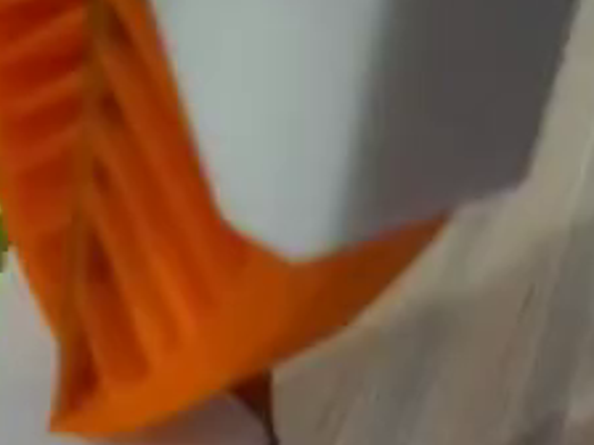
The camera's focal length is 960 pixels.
As for the point at <33, 364> and the point at <163, 207>, the farther away is the point at <33, 364>.
When the point at <115, 67> and the point at <11, 372> are compared by camera distance, the farther is the point at <11, 372>.
Taking depth into account, the point at <340, 147> and the point at <279, 128> are 7mm apart.
Along the camera's viewing axis, the point at <279, 128> is 89mm out.
From where the picture was taken, the point at <547, 215> is about 437mm away.
The z-distance from the camera to the point at <340, 147> is 85mm.
The distance from the point at <163, 207> to the point at <11, 372> is 45mm.
